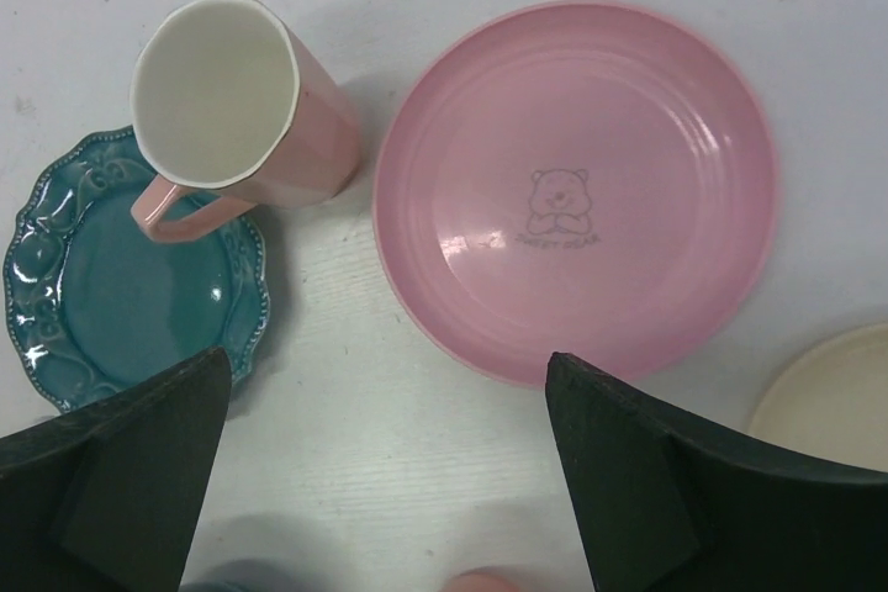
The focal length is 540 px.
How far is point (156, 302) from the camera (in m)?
0.355
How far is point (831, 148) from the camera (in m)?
0.263
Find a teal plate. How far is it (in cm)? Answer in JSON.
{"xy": [123, 302], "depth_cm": 36.1}
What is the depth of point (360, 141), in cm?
31.4
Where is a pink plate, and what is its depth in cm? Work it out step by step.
Location: (577, 196)
Edge pixels: (374, 206), (776, 179)
Span in pixels = √((776 - 374)² + (206 - 179)²) = 403 px
Real span ≈ 19.8 cm
Depth = focal length · real span / span in pixels = 540 · 19.8 / 403 = 26.5 cm
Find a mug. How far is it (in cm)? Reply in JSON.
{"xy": [243, 111], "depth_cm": 25.3}
